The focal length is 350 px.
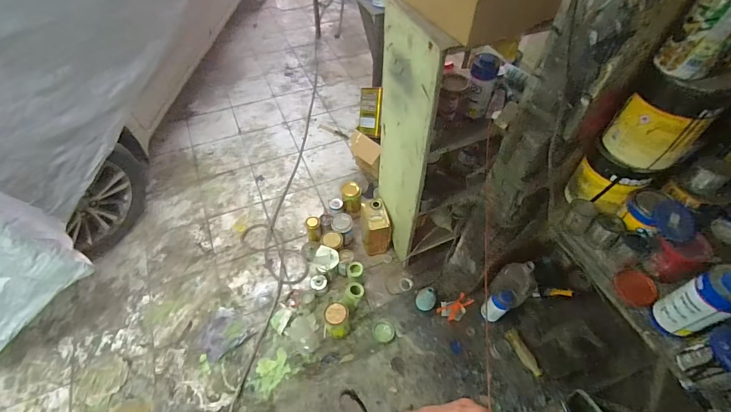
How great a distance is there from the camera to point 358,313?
5.059ft

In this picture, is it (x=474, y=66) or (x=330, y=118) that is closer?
(x=474, y=66)

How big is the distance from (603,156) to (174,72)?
2.20 meters

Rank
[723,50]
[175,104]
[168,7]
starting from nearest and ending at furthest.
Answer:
1. [723,50]
2. [168,7]
3. [175,104]

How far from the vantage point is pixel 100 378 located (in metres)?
1.38

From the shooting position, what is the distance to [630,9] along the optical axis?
65.1cm

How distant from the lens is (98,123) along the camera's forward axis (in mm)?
1497

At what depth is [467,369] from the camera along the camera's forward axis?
1385 mm

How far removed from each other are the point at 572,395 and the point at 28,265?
1.80m

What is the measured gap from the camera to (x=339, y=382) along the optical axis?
1.39 metres

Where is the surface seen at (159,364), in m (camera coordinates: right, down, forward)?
(-0.823, 0.634, 1.420)

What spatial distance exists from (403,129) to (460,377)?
97.2cm

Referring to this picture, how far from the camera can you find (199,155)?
6.950 feet

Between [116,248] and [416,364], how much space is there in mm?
1476

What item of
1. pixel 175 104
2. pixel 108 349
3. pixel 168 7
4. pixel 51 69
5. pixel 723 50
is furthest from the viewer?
pixel 175 104

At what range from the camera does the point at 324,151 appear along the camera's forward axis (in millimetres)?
2152

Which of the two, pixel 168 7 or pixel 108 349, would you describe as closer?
pixel 108 349

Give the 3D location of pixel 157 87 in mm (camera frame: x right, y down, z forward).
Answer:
(-1114, -634, 1899)

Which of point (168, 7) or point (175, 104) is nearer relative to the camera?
point (168, 7)

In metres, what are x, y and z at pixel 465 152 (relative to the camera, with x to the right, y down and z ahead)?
(0.403, -0.214, 1.434)

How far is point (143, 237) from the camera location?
175.1cm

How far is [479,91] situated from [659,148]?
49.0 cm

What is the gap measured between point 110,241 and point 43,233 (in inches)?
21.66
